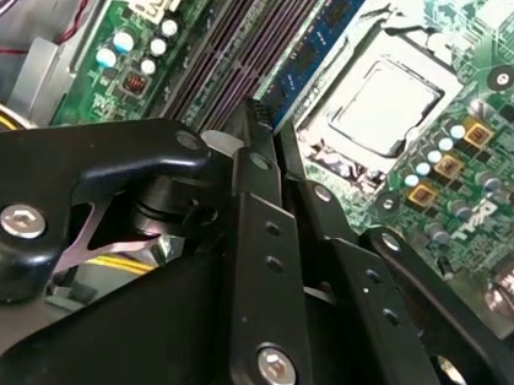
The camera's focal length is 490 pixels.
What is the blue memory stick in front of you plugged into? It is in a slot on the green circuit board.
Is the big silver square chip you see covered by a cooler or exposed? It is exposed, with no cooler on it.
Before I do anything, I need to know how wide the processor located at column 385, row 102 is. 37 mm
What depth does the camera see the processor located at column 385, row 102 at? 203 mm
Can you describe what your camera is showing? My black gripper is reaching over a green computer motherboard with a silver processor, memory slots and many small electronic components.
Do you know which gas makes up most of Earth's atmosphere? Nitrogen
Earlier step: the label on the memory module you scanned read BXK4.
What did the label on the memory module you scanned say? BXK4
